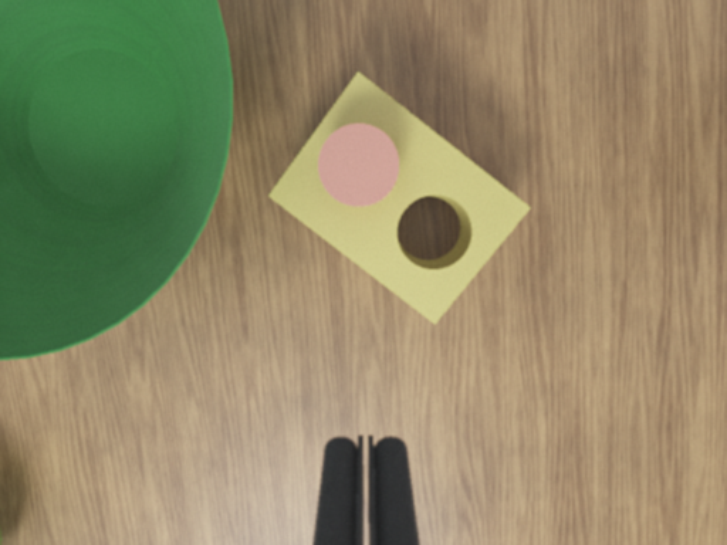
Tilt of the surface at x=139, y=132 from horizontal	0 degrees
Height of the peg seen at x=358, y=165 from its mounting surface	0.02 m
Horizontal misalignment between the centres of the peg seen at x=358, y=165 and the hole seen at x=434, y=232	0.06 m
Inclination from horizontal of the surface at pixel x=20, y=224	55 degrees
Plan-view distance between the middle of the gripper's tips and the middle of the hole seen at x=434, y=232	0.05 m
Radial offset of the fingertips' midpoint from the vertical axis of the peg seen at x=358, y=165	0.08 m
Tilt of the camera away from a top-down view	9 degrees
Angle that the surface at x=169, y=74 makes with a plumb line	36 degrees
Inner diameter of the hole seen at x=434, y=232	0.04 m
